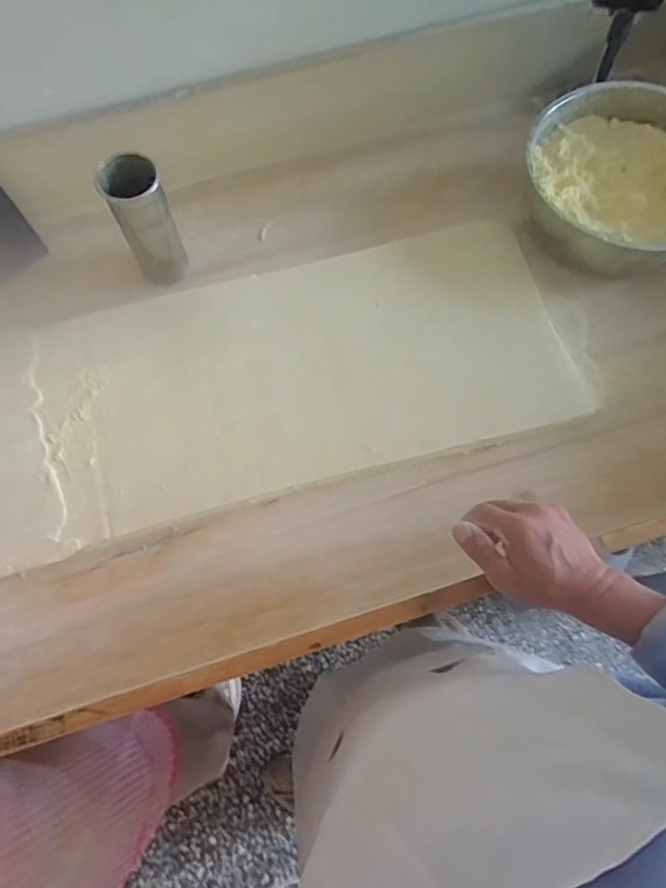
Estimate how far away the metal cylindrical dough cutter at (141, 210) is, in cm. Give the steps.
Opposite edges: (114, 154), (182, 279)
Actual size across the line of sight ≈ 17.3 cm
Size in pixels = √((182 − 114)² + (279 − 154)²) = 142 px
Focal length ≈ 540 px
Depth = focal length × actual size / size in pixels = 540 × 17.3 / 142 = 65.8 cm
